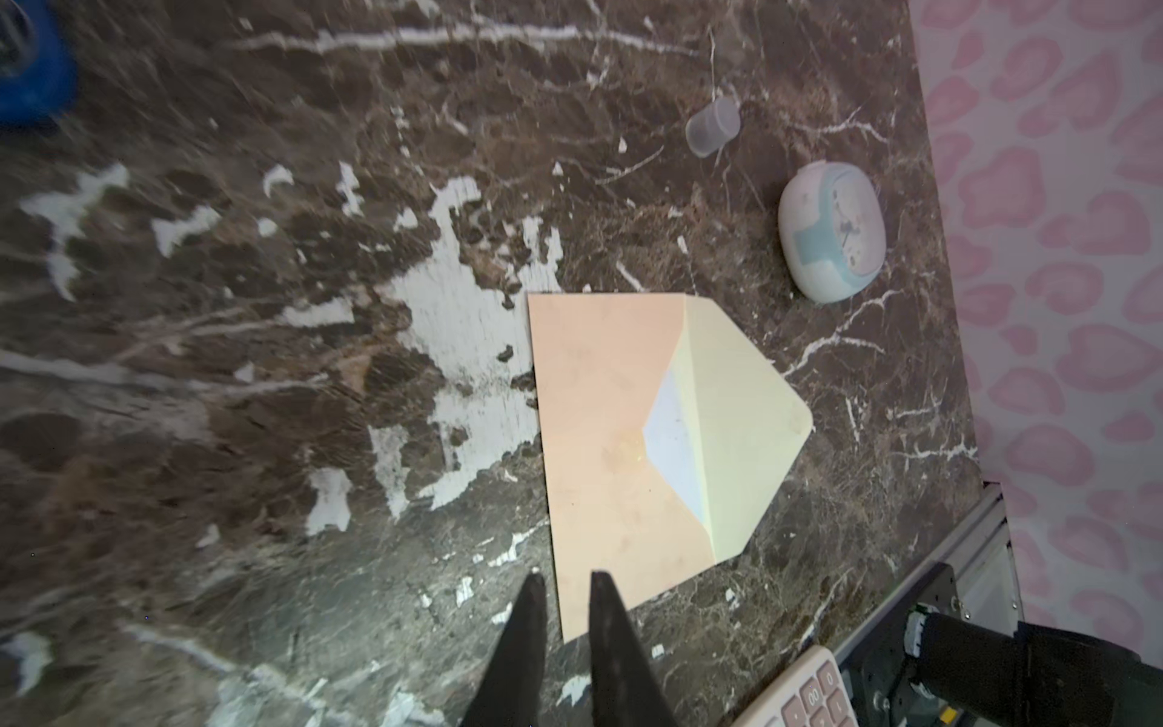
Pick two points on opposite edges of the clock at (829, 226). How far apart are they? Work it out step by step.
True size ≈ 9.8 cm
Endpoints: (812, 164), (850, 296)
Size in pixels = √((850 − 812)² + (296 − 164)²) = 137 px
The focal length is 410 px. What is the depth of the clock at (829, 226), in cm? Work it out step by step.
Distance from the camera = focal length × true size ÷ size in pixels = 410 × 9.8 ÷ 137 = 29.3 cm
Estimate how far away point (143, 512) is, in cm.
13.0
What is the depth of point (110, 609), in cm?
12.4
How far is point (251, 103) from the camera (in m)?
0.153
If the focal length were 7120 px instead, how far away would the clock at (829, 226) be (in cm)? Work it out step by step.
Distance from the camera = focal length × true size ÷ size in pixels = 7120 × 9.8 ÷ 137 = 509.3 cm
